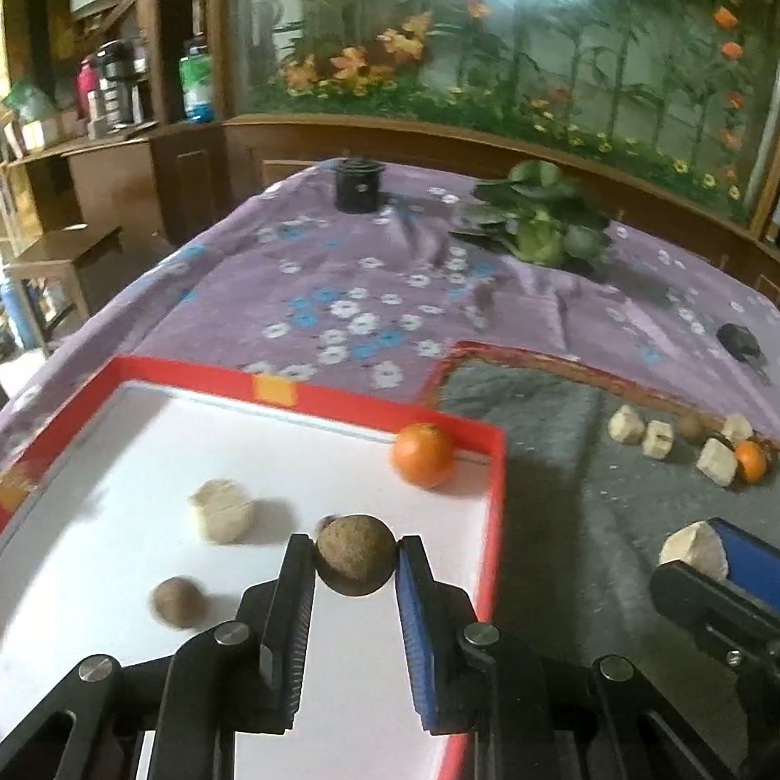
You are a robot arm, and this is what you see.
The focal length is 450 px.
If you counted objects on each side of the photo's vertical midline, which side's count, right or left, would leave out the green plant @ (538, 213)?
Left

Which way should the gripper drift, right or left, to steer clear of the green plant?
Left

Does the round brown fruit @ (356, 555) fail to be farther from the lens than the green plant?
Yes

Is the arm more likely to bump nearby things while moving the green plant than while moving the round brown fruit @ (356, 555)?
Yes

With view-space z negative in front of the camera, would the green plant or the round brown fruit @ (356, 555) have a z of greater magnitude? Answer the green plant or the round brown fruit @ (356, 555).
The green plant

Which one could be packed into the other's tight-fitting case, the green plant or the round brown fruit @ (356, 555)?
The round brown fruit

